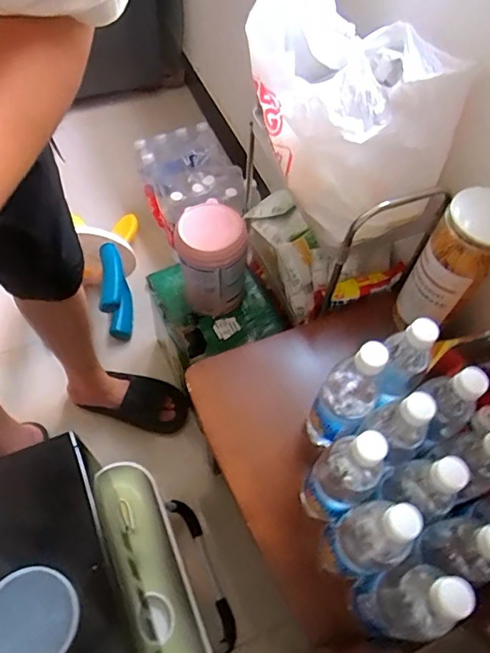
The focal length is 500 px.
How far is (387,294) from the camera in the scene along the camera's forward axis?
0.85 m

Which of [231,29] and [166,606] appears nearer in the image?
[166,606]

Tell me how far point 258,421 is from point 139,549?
29.8 cm

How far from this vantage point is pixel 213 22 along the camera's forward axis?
52.99 inches

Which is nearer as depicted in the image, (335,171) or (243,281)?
(335,171)

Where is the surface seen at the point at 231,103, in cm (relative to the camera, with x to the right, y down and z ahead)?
(-3.8, -64.6, 144.4)

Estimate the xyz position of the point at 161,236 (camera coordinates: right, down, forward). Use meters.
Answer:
(-0.255, -0.275, 1.525)

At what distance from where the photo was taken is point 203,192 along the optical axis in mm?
1246

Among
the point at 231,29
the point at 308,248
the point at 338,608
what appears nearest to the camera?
the point at 338,608

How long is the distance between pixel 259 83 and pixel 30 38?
0.40 m

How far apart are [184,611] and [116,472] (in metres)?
0.24

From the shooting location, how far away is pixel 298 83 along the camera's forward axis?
640 millimetres

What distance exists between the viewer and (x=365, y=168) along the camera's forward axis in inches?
25.93

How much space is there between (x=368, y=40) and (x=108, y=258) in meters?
0.70

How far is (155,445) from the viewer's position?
4.557ft

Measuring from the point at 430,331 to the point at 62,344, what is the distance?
71.3cm

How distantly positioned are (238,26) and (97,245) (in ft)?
2.14

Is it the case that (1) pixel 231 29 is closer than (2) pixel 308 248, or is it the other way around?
(2) pixel 308 248

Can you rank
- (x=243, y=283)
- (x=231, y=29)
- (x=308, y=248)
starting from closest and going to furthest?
(x=308, y=248), (x=243, y=283), (x=231, y=29)

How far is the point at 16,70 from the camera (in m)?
0.32

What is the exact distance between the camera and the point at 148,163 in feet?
4.28

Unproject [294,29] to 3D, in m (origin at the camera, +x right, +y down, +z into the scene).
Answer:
(0.070, -0.416, 0.697)

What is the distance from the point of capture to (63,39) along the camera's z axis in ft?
1.09
